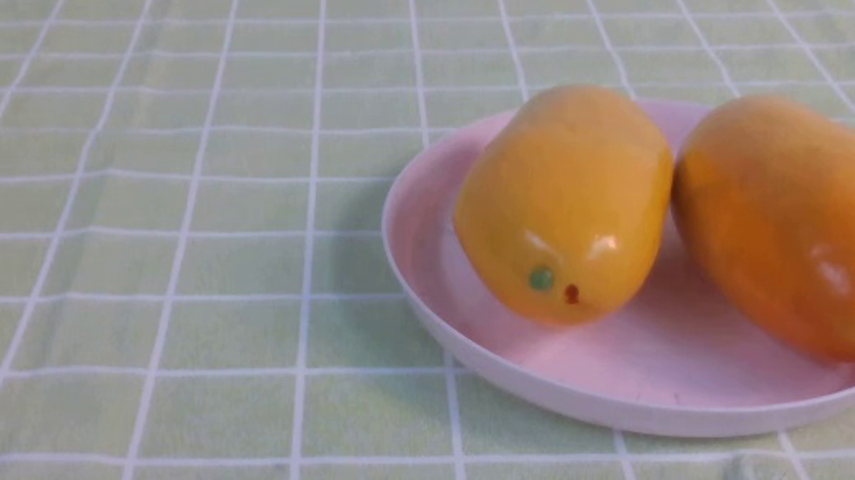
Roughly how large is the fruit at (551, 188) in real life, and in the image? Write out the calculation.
True size: about 6.7 cm
Edge pixels: (495, 138), (647, 274)
Size in pixels = sqrt((647 - 495)^2 + (274 - 138)^2) = 204 px
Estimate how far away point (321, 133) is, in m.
0.44
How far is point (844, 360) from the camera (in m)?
0.30
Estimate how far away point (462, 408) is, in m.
0.31
